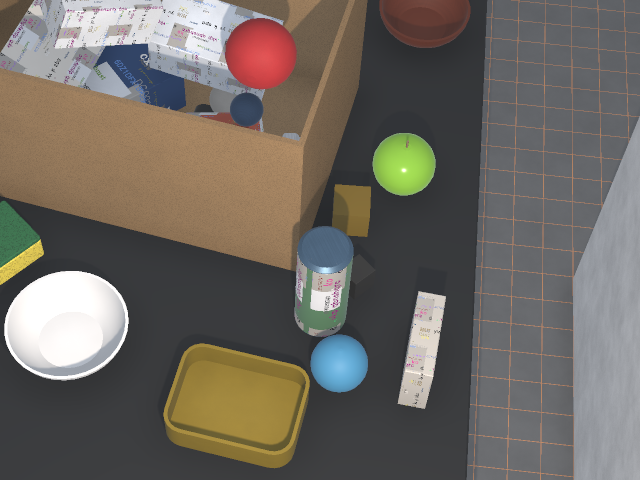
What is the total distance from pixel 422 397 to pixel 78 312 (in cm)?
36.0

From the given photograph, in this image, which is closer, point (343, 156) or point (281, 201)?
point (281, 201)

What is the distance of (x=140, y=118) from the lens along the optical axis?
3.880 ft

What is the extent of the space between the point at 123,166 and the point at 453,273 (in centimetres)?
36.3

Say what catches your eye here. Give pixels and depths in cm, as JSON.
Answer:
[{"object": "box", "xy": [422, 350], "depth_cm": 121.1}, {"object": "tray", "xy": [237, 405], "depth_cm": 124.9}]

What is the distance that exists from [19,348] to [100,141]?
0.722ft

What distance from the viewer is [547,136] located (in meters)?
2.32

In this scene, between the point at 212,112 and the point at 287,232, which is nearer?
the point at 287,232

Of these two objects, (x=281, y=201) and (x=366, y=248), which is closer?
(x=281, y=201)

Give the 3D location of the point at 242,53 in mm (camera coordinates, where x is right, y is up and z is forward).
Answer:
(-75, 181, 1236)

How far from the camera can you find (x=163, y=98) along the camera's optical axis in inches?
55.42

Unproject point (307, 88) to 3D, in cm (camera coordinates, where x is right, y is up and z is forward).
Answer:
(-1.4, 17.5, 146.6)

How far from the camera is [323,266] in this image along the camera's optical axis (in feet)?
3.89

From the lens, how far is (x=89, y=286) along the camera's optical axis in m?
1.29

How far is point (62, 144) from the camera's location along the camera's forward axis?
4.118ft

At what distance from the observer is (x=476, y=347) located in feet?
6.84

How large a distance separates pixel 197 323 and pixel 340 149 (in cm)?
26.9

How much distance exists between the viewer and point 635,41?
245.6 cm
